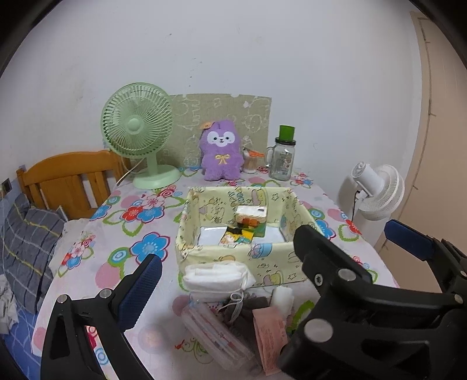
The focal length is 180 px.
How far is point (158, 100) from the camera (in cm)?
36.9
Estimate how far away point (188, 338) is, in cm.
18.1
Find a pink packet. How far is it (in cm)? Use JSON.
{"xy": [270, 326], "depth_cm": 17.7}
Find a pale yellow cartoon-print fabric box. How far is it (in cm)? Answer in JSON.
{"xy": [274, 264], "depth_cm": 22.5}
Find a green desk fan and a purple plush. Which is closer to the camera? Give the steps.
Green desk fan: at (137, 123), depth ~ 36.7 cm
Purple plush: at (219, 143), depth ~ 55.3 cm
Comparison: 36.7 < 55.3
Closer to the camera: green desk fan
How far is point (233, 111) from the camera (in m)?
0.596
